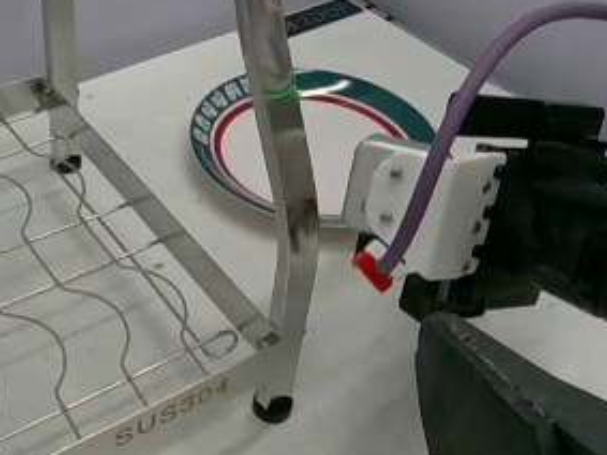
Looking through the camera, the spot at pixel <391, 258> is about 368mm away.
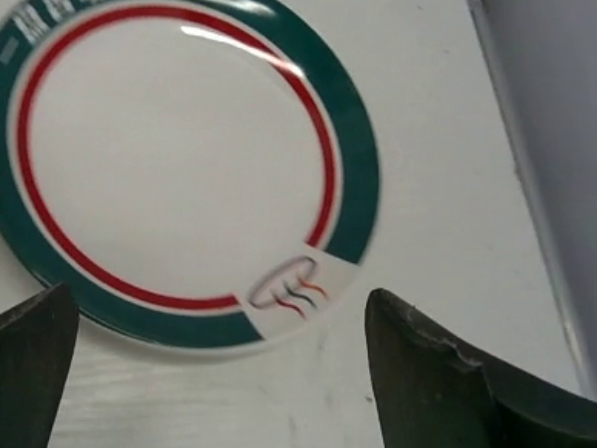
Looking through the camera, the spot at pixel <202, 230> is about 288mm away.
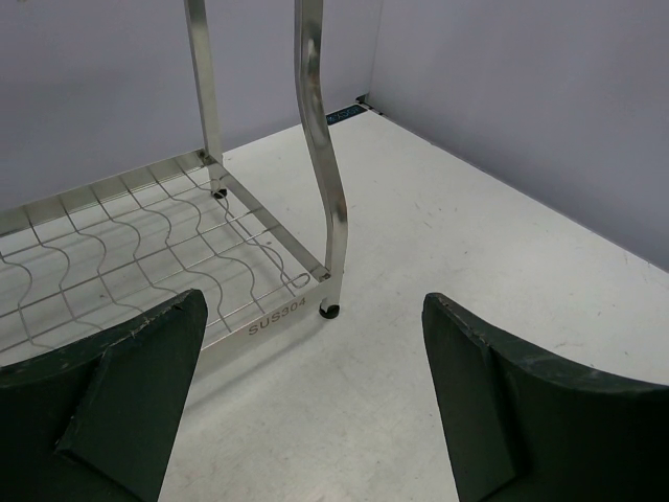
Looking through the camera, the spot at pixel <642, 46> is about 517mm away.
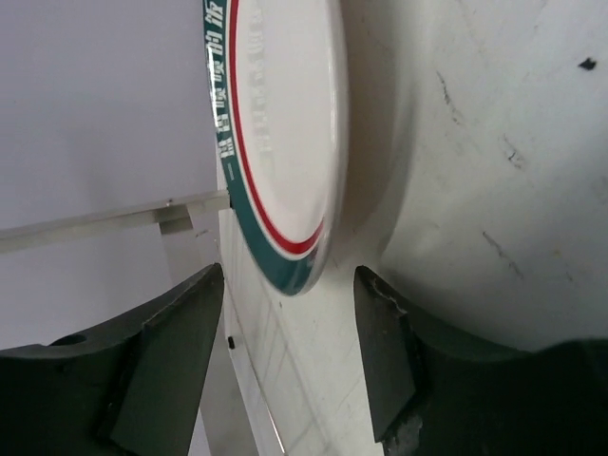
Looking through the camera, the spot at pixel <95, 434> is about 62mm away.
